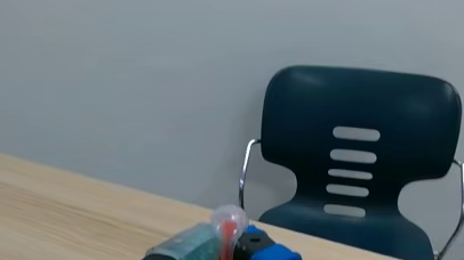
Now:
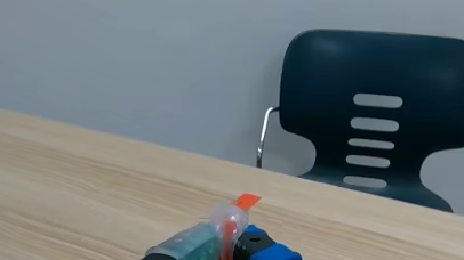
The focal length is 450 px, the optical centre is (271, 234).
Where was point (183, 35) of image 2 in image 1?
[167, 69]
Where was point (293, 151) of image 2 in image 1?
[274, 180]
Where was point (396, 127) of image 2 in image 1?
[373, 158]
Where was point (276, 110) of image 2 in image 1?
[257, 142]
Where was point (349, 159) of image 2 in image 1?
[329, 188]
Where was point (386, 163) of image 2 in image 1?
[365, 192]
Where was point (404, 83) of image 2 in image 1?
[381, 117]
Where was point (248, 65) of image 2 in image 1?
[231, 98]
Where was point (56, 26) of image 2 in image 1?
[43, 60]
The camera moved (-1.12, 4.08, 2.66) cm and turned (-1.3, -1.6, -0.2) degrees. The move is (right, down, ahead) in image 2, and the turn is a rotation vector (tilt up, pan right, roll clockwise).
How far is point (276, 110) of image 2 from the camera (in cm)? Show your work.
Match in image 1: (257, 142)
Lens distortion: small
With the camera's turn undone = (257, 142) rotated by (1.3, 1.6, 0.2) degrees = (270, 131)
Disparity in y = 131 − 110 = 21 px
Pixels from centre = 131 − 234 = -103 px
Depth = (focal length × move down − pixels from centre × move ahead) ÷ disparity = (450 × 4.08 − (-103) × 2.66) ÷ 21 = (1836 − (-273.98)) ÷ 21 = 2109.98 ÷ 21 = 100.5 cm
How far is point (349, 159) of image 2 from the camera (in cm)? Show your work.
Match in image 1: (329, 188)
Lens distortion: small
With the camera's turn undone = (329, 188) rotated by (1.3, 1.6, 0.2) degrees = (342, 178)
Disparity in y = 178 − 159 = 19 px
Pixels from centre = 178 − 234 = -56 px
Depth = (focal length × move down − pixels from centre × move ahead) ÷ disparity = (450 × 4.08 − (-56) × 2.66) ÷ 19 = (1836 − (-148.96)) ÷ 19 = 1984.96 ÷ 19 = 104.5 cm
